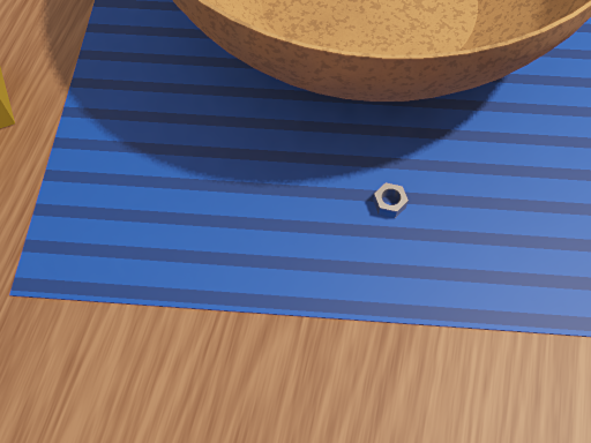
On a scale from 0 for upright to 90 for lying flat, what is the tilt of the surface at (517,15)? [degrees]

47

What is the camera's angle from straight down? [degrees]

28

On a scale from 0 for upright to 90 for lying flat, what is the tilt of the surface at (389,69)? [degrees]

5

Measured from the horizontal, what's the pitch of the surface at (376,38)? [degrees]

0

